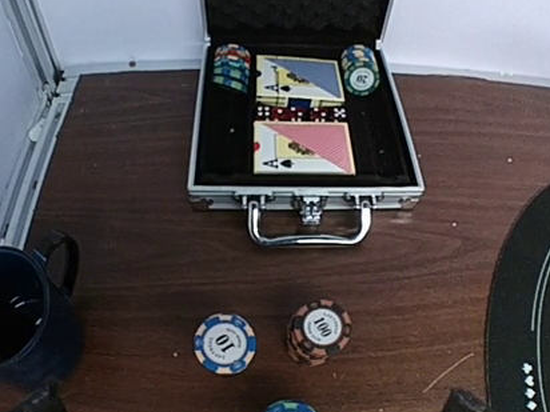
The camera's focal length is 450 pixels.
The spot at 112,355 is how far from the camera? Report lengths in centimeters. about 32.1 centimeters
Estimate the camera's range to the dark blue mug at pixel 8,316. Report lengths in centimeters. about 31.1 centimeters
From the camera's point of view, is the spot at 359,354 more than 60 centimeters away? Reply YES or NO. NO
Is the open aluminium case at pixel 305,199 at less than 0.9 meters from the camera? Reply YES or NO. YES
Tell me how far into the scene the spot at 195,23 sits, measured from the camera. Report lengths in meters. about 0.490 meters
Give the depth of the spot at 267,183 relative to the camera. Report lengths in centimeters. about 37.8 centimeters
